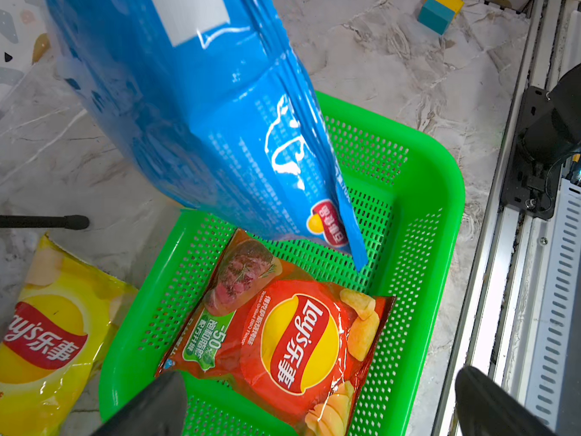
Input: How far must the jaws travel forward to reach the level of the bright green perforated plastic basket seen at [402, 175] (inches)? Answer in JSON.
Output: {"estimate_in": 11.1}
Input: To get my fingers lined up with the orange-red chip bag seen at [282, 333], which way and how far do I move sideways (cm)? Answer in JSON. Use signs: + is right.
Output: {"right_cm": -3.5}
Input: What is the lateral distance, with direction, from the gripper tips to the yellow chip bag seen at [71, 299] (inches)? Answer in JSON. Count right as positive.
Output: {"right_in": -9.9}
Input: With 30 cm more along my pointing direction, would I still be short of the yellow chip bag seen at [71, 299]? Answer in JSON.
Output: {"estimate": false}
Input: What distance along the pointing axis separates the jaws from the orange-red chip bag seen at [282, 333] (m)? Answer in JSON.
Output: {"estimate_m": 0.139}
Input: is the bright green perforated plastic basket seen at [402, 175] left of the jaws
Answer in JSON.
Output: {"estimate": false}
